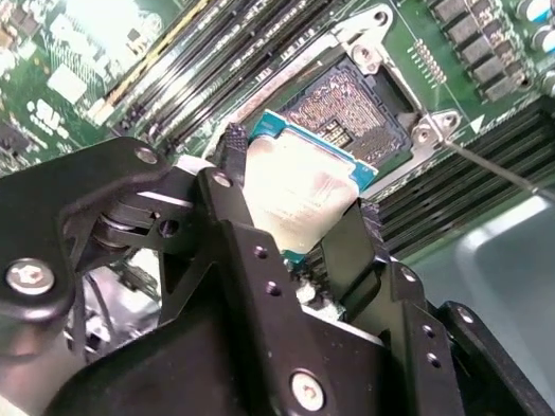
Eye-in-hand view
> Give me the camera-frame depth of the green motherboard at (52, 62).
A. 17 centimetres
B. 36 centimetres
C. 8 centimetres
A
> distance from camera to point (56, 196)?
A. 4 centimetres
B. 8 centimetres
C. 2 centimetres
B
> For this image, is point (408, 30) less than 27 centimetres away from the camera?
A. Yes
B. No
A
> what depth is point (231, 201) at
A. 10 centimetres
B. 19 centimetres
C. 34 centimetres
A
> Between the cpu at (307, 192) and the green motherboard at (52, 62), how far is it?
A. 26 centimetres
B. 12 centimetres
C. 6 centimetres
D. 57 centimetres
B
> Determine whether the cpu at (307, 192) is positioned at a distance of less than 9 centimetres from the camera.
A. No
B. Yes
A
